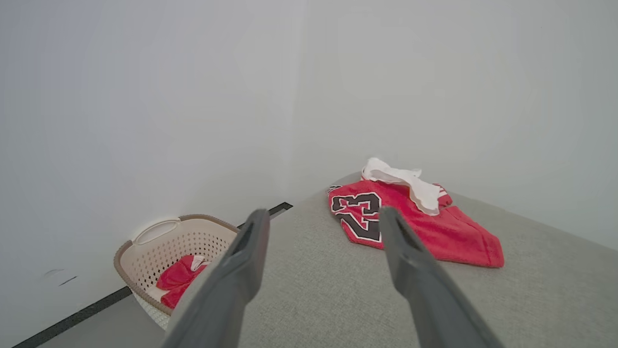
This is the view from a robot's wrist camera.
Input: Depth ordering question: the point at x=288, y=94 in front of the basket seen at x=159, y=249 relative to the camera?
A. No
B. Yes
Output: A.
